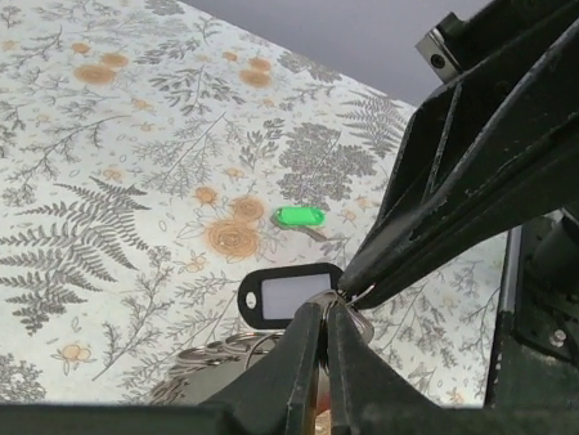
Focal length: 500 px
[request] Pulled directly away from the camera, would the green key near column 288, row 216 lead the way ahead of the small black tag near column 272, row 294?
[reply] Yes
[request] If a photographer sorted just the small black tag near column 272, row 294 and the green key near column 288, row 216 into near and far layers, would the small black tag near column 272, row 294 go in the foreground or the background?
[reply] The foreground
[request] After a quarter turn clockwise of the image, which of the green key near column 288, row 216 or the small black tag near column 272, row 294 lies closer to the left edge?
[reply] The small black tag
